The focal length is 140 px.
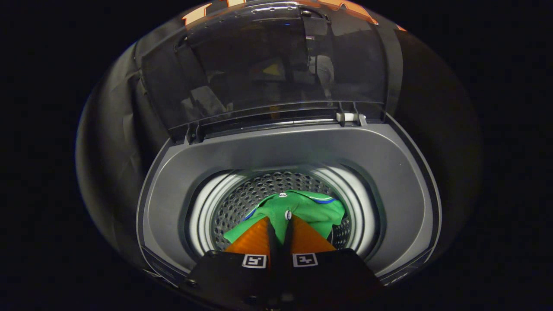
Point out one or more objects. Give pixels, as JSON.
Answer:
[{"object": "drum", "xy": [242, 203]}]

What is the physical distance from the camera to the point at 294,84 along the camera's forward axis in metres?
0.152
